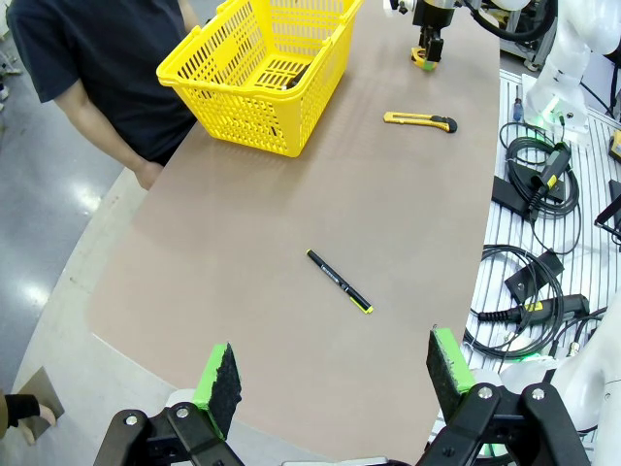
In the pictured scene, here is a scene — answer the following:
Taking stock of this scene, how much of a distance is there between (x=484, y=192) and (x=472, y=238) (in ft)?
0.320

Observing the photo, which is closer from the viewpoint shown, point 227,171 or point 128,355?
point 128,355

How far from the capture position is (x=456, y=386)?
0.324 ft

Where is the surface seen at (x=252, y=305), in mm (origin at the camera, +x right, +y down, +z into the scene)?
(-85, 104, 514)

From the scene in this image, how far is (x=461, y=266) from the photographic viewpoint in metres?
0.514

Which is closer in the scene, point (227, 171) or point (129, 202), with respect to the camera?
point (227, 171)

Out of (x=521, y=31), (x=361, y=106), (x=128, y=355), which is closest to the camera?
(x=128, y=355)

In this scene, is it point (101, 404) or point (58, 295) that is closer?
point (101, 404)

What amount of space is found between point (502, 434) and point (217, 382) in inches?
3.87

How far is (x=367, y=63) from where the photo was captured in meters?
0.727

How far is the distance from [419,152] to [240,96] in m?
0.337

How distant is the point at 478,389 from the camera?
9.1 cm

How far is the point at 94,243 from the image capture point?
5.268ft

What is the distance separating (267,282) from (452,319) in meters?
0.285

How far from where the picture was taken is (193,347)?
19.40 inches

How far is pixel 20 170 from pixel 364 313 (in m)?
2.793

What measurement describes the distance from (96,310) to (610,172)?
4.232ft

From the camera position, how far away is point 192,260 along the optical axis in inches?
21.76

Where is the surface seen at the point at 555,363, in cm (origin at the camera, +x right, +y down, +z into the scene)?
(40.6, 21.0, 45.1)

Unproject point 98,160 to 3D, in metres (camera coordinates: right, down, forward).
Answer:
(-1.338, -0.476, 1.917)

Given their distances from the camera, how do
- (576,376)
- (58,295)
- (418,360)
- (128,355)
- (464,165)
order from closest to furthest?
(576,376) → (418,360) → (128,355) → (464,165) → (58,295)

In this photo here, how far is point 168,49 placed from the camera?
68.2 cm

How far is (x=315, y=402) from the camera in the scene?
44.7 centimetres
